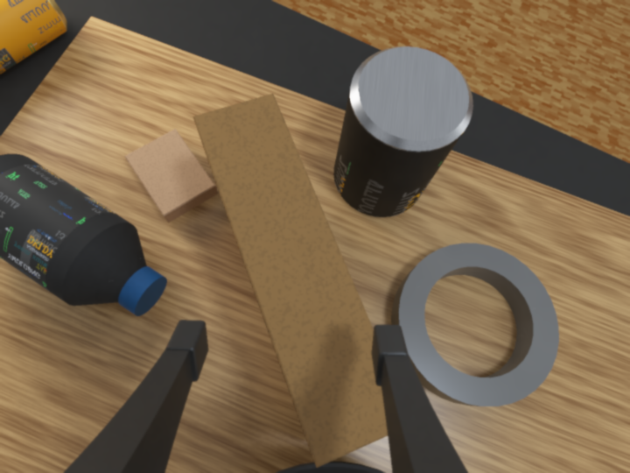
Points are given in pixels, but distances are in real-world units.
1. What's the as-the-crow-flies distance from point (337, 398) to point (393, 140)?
141 millimeters
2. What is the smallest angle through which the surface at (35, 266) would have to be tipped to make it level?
47°
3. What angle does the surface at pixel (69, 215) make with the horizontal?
23°
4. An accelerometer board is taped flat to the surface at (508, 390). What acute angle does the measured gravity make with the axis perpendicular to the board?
0°
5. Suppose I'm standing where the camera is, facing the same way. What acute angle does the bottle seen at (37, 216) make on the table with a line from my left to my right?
32°
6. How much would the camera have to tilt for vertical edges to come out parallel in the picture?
70°
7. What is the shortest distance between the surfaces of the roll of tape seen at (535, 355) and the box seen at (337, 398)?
35 millimeters
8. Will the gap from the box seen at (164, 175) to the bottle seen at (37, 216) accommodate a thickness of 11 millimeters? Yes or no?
yes
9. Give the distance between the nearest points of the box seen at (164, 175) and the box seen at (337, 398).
7 millimeters
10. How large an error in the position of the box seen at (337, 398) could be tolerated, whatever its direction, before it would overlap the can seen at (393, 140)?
42 millimeters
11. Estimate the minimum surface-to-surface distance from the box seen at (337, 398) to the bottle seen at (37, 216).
51 millimeters
